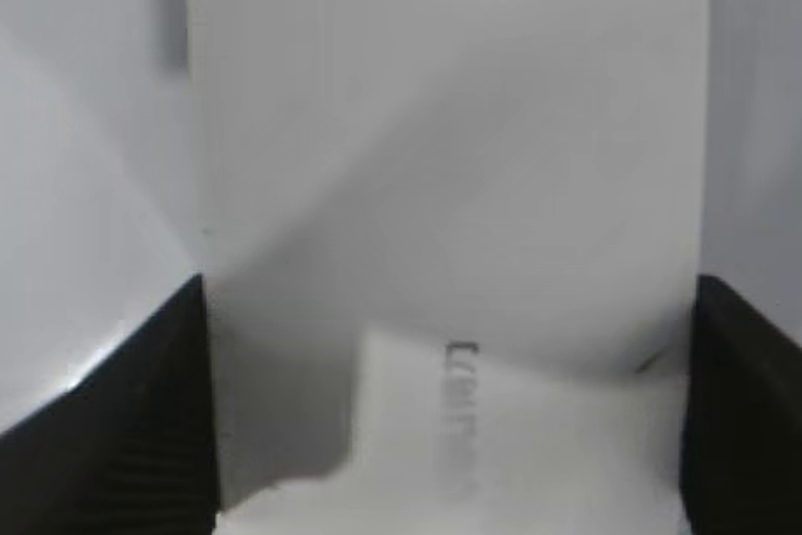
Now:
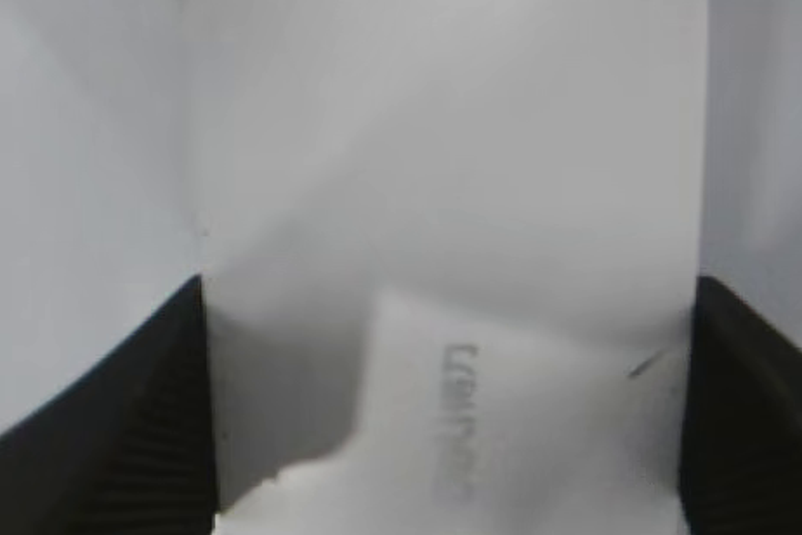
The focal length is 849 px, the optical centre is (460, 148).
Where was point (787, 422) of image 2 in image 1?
on the gripper
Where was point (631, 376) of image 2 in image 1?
moved
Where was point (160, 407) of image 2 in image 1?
on the gripper
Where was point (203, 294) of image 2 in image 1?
on the gripper
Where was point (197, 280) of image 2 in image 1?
on the gripper
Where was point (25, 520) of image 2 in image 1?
on the gripper
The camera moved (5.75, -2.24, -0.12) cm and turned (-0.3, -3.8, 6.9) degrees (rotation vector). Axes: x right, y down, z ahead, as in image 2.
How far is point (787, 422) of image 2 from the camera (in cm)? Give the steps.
Same point in image 1: it moves with the camera, so can't triangulate
Depth ≈ 8.1 cm
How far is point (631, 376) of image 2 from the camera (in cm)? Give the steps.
Same point in image 1: it moved, so can't triangulate
Depth ≈ 10.4 cm
